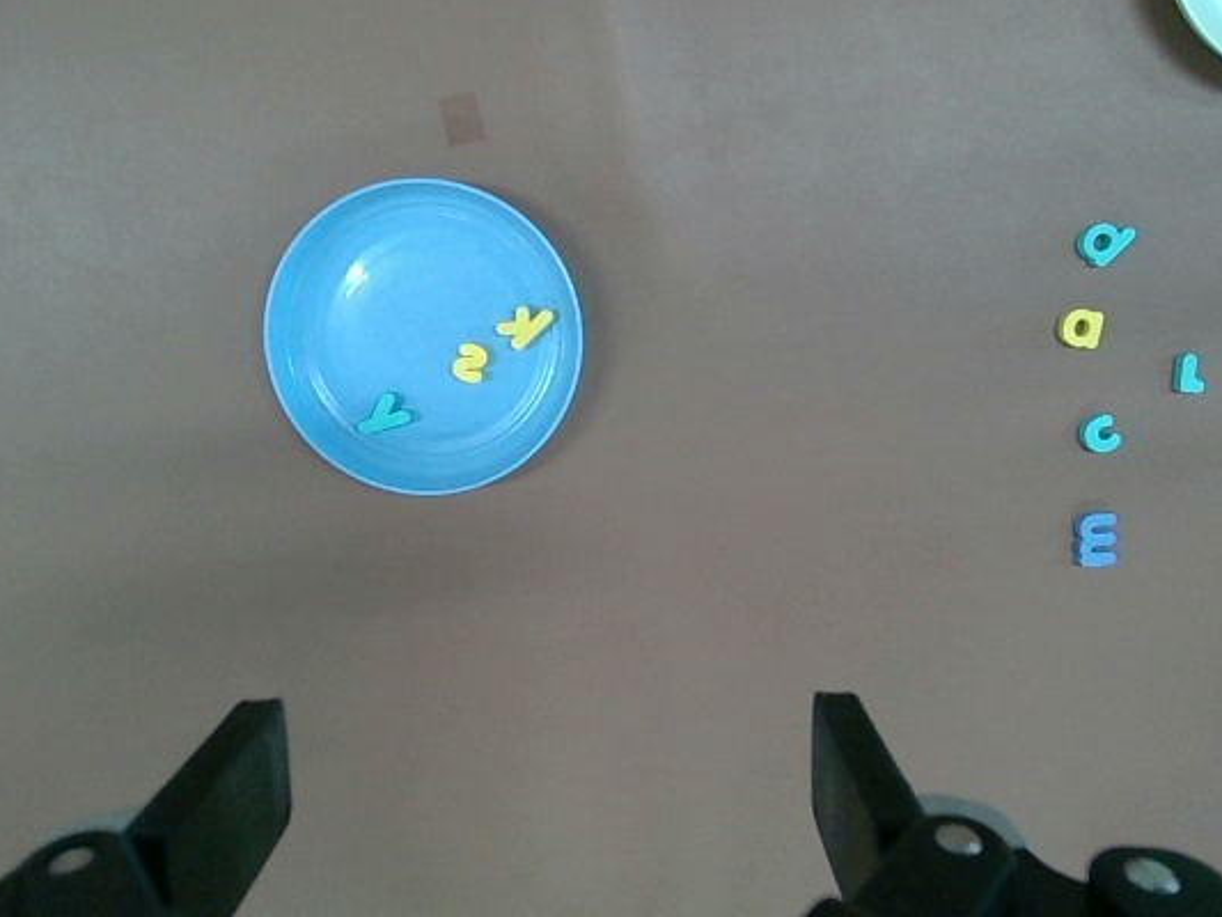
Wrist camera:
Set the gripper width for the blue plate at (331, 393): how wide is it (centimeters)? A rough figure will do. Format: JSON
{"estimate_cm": 20}
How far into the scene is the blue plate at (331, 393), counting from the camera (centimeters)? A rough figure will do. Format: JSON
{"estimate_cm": 57}
